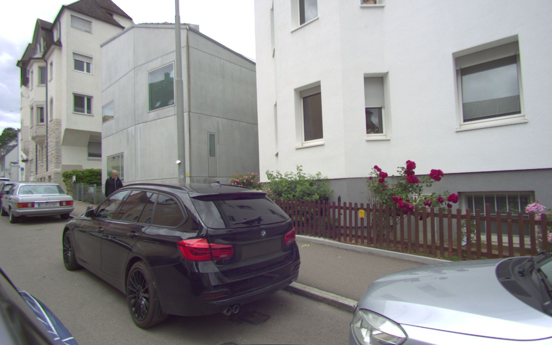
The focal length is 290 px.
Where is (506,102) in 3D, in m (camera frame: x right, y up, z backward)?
(4.85, 1.39, -5.93)

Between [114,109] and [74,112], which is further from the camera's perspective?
[74,112]

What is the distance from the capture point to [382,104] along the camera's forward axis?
710cm

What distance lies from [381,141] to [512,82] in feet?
8.92

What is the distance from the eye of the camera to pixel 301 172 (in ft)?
24.9

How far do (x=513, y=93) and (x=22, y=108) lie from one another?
39994mm

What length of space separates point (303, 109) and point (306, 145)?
1.00m

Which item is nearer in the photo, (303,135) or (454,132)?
(454,132)

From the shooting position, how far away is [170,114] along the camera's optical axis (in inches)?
542

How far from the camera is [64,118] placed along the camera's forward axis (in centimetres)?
2197

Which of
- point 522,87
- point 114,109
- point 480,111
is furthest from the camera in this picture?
point 114,109

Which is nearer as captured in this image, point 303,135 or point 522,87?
point 522,87

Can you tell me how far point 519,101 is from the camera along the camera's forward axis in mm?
5773

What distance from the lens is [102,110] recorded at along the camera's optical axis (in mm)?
18862

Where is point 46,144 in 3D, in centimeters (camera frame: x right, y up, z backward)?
(-1918, 225, -2441)

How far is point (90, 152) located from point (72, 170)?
16.0 feet

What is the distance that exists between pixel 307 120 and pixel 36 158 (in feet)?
98.6

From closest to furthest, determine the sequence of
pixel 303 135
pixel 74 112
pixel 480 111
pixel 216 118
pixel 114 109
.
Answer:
pixel 480 111 < pixel 303 135 < pixel 216 118 < pixel 114 109 < pixel 74 112

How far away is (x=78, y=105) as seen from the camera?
26.3 metres

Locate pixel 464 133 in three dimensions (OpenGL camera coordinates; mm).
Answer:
(3892, 752, -5789)

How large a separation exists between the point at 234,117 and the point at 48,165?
1866 centimetres

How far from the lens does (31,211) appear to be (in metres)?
9.70

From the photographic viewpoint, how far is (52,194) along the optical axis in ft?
34.8
